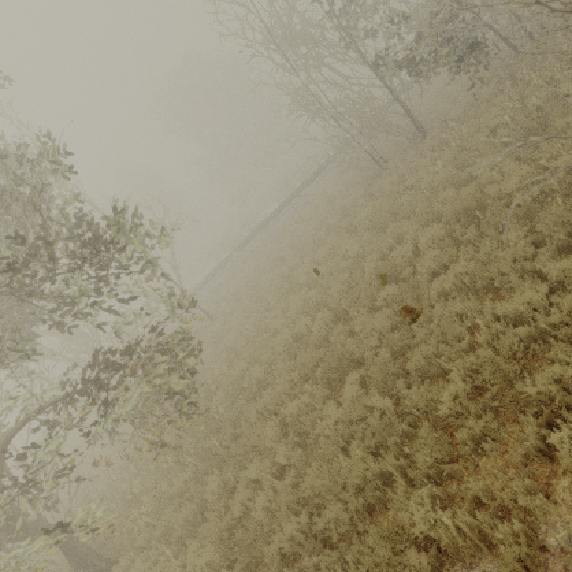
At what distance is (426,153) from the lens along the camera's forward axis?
1350 cm

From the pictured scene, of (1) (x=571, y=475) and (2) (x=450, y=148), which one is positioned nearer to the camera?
(1) (x=571, y=475)

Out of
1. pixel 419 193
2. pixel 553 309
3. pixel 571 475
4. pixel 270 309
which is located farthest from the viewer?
pixel 270 309

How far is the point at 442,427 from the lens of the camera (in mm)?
6238

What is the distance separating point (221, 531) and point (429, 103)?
1895cm

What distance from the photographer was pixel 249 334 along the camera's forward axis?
49.2 feet

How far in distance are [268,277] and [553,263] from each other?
1349 centimetres

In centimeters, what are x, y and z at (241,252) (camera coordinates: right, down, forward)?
(-290, -227, 2813)

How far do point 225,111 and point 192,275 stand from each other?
58.6 ft

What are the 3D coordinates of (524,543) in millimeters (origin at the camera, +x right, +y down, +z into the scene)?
(2011, 2151, 4039)

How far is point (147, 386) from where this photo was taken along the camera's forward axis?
26.7 feet

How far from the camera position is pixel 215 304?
22.0 metres

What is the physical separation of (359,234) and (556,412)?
30.5 feet

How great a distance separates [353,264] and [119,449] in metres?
11.4

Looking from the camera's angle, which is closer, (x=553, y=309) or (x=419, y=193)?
(x=553, y=309)

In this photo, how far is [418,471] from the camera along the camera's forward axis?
5535 millimetres

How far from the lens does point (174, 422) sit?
32.2 feet

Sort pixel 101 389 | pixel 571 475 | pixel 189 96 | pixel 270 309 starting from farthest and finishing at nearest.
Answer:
1. pixel 189 96
2. pixel 270 309
3. pixel 101 389
4. pixel 571 475

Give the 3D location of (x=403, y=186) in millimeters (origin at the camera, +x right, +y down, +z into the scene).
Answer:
(3590, -3103, 13387)

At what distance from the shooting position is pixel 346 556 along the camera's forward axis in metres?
5.52

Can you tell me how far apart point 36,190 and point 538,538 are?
801 cm

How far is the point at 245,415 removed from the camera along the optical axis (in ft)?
32.6

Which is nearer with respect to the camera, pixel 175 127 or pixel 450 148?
pixel 450 148
